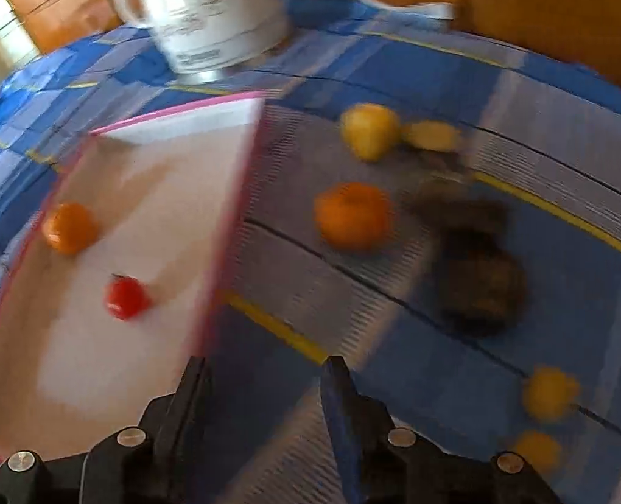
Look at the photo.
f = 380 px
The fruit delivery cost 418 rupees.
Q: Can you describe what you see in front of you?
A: I see a table covered with a checked cloth, holding a tray with a small round red item and an orange one, more round fruit-like items and some dark objects beside it, and a white vessel at the back.
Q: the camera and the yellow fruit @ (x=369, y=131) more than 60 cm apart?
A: Nope
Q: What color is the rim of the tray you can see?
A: The rim of the tray is pink.
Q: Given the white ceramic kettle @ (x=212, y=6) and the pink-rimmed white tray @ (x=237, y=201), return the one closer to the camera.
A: The pink-rimmed white tray
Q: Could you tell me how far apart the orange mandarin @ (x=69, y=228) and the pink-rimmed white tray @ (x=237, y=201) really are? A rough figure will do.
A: Approx. 14 cm
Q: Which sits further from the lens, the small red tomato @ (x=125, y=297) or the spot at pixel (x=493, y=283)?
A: The small red tomato @ (x=125, y=297)
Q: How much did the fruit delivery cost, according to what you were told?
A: The fruit delivery cost 418 rupees.
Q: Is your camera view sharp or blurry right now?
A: The view is blurry, with the objects on the table looking smeared.
